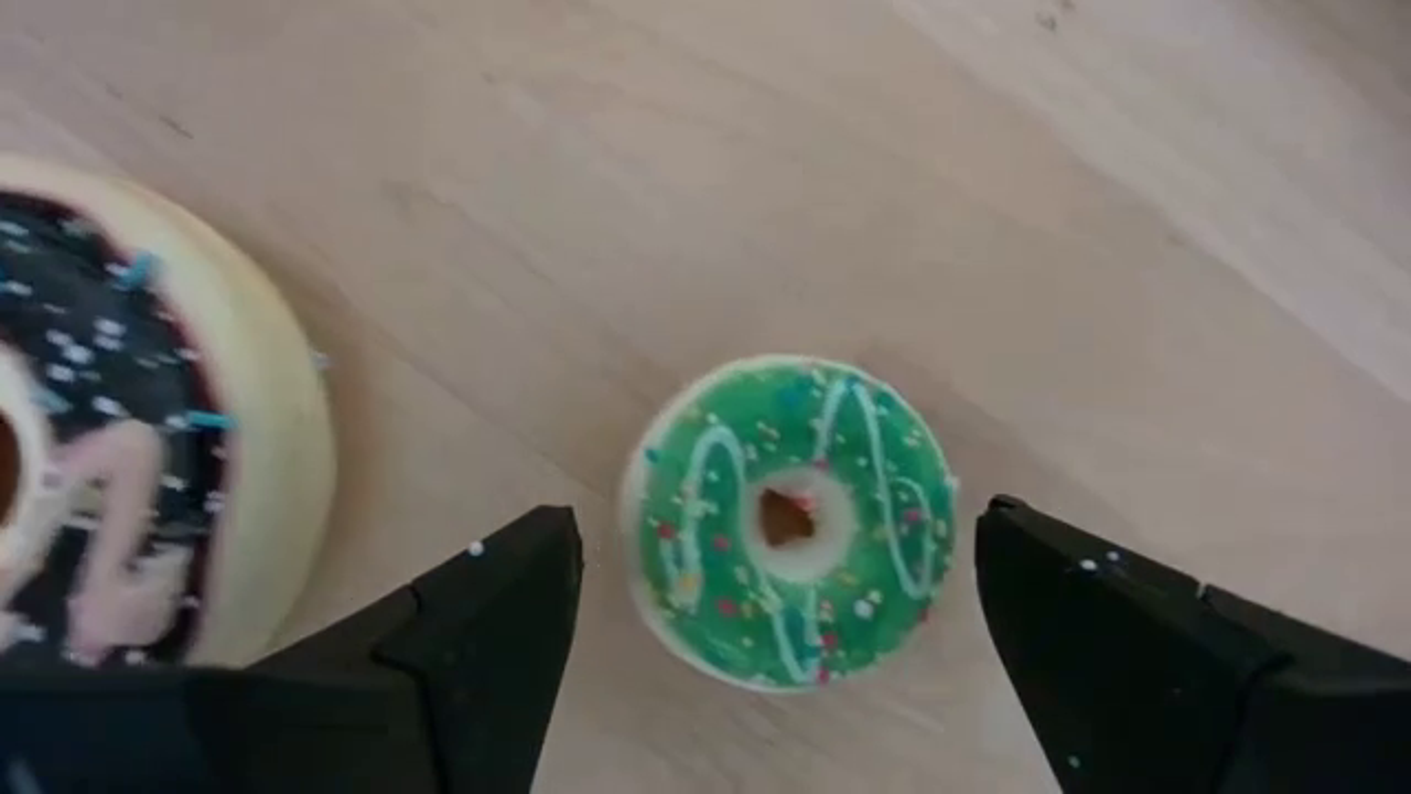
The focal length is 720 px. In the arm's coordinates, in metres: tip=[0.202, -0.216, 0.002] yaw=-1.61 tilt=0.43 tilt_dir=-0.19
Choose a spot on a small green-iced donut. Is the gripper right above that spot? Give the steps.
Small green-iced donut: at (788, 519)
Spot straight below the gripper: (781, 526)
Offset right in the picture ≈ 0.000 m
Offset up in the picture ≈ 0.002 m
Picture right, in the arm's axes = (cos(yaw), sin(yaw)) = (cos(-1.61), sin(-1.61)) = (-0.039, -0.999)
Picture up, in the arm's axes = (-sin(yaw), cos(yaw)) = (0.999, -0.039)
Move = offset right · picture right + offset up · picture up = 0.000 · (-0.039, -0.999) + 0.002 · (0.999, -0.039) = (0.002, 0.000) m
Target = tip + move = (0.202, -0.216) + (0.002, 0.000) = (0.204, -0.216) m
Length of the move = √(0.002² + 0.000²) = 0.002 m
Lined up (within 0.02 m)? 0.002 < 0.02, so yes
